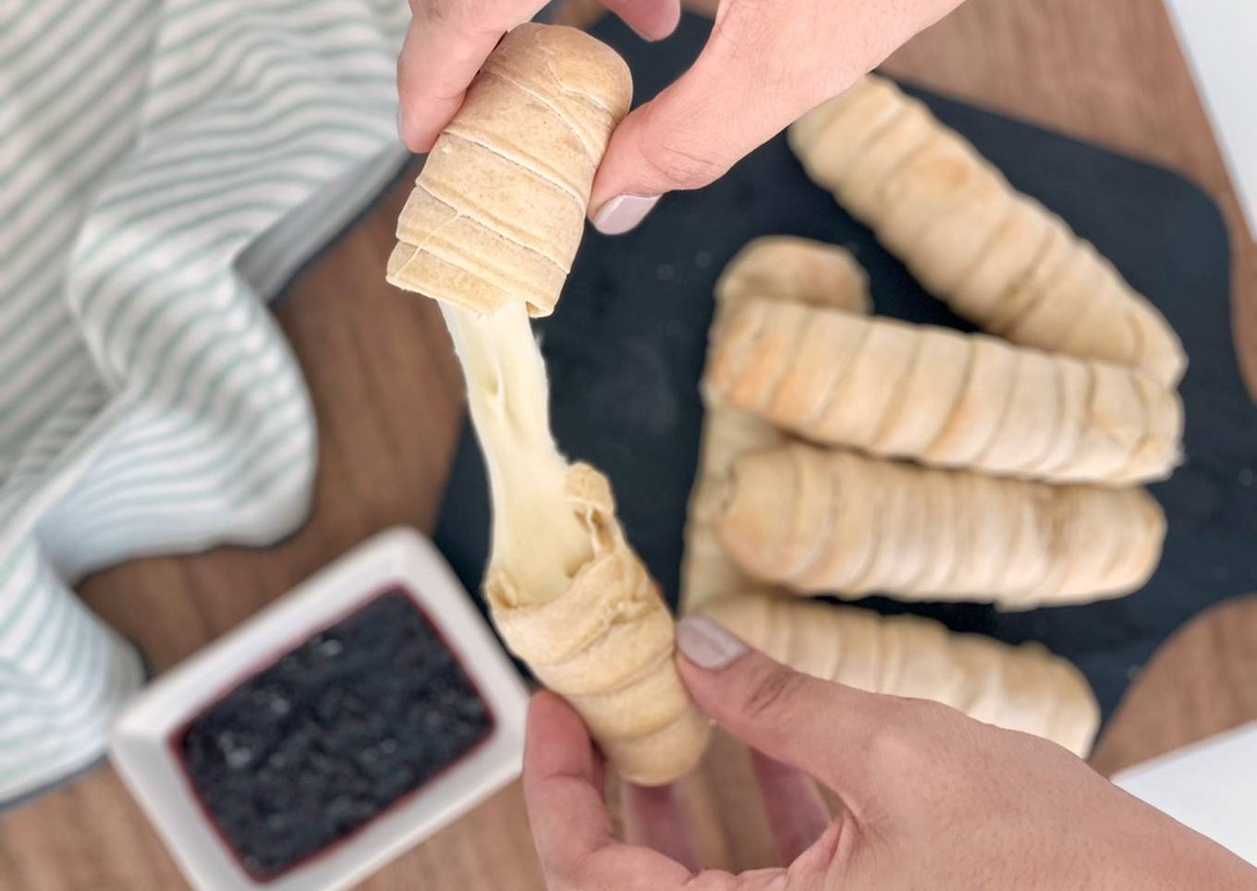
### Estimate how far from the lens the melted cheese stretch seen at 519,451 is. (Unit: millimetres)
Around 292 mm.

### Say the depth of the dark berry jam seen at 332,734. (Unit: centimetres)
Maybe 37.1 cm.

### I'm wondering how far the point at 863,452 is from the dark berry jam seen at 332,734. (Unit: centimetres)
I'd say 15.5 cm.

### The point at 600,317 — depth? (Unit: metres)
Close to 0.408 m.

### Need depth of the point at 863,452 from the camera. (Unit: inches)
I'd estimate 15.7 in.

